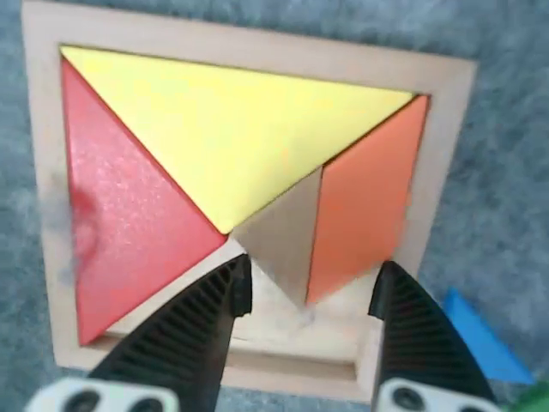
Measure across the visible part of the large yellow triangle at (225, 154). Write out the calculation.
Real span ~ 4.7 cm
Edge pixels: (216, 226), (237, 68)
Span in the image = sqrt((237 - 216)**2 + (226 - 68)**2) = 159 px
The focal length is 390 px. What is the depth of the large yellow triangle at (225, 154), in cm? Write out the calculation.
Distance from the camera = focal length * real span / span in the image = 390 * 4.7 / 159 = 11.5 cm
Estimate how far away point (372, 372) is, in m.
0.140
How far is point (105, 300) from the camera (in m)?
0.131
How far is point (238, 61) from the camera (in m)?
0.104
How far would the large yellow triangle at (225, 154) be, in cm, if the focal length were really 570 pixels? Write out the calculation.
Distance from the camera = focal length * real span / span in the image = 570 * 4.7 / 159 = 16.8 cm
